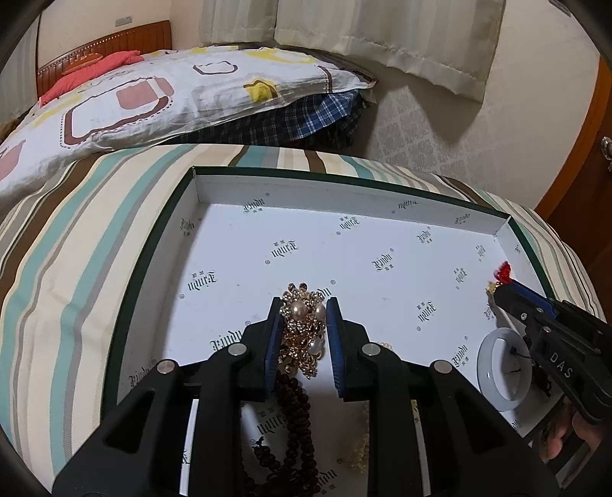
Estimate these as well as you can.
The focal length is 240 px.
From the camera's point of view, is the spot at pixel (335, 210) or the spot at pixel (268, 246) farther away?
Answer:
It would be the spot at pixel (335, 210).
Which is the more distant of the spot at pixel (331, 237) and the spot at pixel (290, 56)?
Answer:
Farther: the spot at pixel (290, 56)
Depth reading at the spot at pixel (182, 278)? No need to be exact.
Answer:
Roughly 134 millimeters from the viewpoint.
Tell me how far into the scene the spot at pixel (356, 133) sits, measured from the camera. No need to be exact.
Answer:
872 millimeters, roughly.
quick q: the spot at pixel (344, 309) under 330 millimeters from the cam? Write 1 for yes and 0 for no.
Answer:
1
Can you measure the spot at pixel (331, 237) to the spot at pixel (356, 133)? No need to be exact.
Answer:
roughly 854 millimeters
